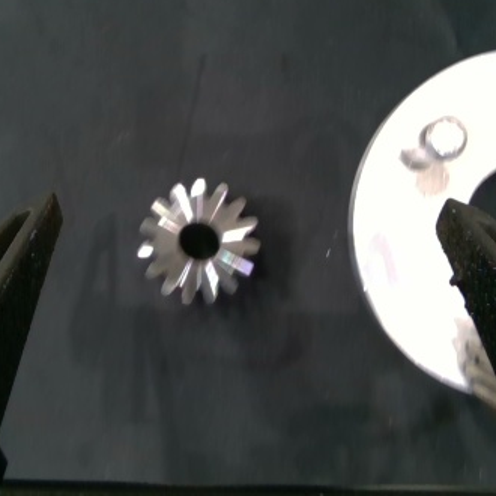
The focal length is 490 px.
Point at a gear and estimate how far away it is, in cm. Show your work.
Pixel: (197, 230)
Edges: (154, 201), (234, 274)
Apparent span = sqrt((234 - 154)^2 + (274 - 201)^2) = 108 px
Physical span ≈ 3.8 cm
Distance = focal length * physical span / apparent span = 490 * 3.8 / 108 = 17.2 cm
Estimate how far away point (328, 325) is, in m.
0.199
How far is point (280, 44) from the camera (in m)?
0.196
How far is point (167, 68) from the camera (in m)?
0.195
